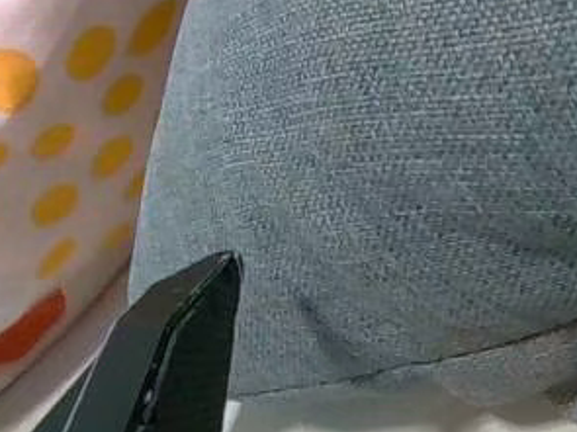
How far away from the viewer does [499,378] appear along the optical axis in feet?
0.416

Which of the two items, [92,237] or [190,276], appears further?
[92,237]

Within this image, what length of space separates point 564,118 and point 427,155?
2.2cm

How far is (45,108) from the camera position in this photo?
0.232 m

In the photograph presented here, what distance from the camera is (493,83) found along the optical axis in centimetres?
8.3

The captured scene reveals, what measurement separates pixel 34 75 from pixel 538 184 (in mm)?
170

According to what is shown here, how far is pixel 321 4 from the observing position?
0.106 meters

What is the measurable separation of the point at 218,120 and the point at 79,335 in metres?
0.196

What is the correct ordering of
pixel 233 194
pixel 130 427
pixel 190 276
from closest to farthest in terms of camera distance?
1. pixel 130 427
2. pixel 190 276
3. pixel 233 194

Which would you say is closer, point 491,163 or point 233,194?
point 491,163

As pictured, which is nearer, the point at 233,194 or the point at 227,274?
the point at 227,274

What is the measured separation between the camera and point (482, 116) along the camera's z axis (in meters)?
0.086

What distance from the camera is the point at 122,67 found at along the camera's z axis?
23.8 cm

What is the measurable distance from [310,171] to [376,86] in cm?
2.2

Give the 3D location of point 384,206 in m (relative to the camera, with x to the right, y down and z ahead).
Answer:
(0.013, -0.001, 0.107)

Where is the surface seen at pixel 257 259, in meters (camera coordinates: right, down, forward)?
(-0.005, 0.007, 0.142)

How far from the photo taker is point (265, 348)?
0.520ft

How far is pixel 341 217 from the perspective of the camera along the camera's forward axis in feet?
0.379

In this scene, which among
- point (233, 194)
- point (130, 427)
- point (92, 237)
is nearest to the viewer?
point (130, 427)

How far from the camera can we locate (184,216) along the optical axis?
6.21 inches

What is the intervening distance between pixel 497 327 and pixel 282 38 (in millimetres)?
52

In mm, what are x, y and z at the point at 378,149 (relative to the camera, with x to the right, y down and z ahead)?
(12, -9, 102)

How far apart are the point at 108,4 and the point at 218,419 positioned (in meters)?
0.148
